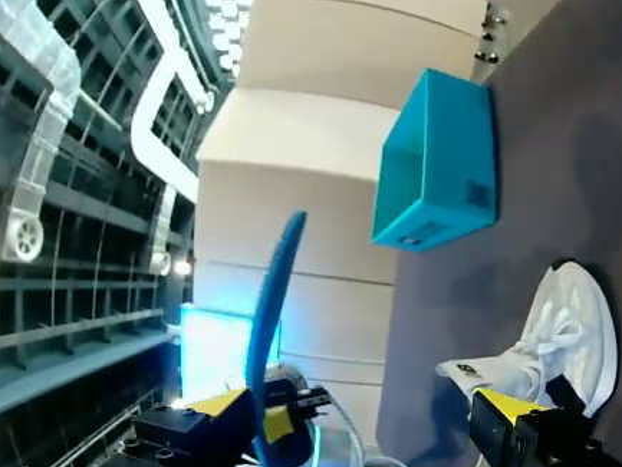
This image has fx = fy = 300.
Where along the depth axis is the shoe located at (x=559, y=339), counting from the camera in meters? A rough figure will do.
around 0.2 meters

Where along the depth axis is the spot at pixel (x=181, y=101), counting from the camera in meters? A rough figure will do.
around 6.0 meters

Where along the depth axis is the spot at pixel (x=367, y=334), counting from the camera in meters? A rough figure will do.
around 2.0 meters

Where along the depth axis is the spot at pixel (x=308, y=276), counting from the camera in meters? A rough figure will do.
around 2.0 meters

Where along the depth axis is the spot at pixel (x=158, y=266), counting from the camera in meters? A rough figure will do.
around 6.4 meters

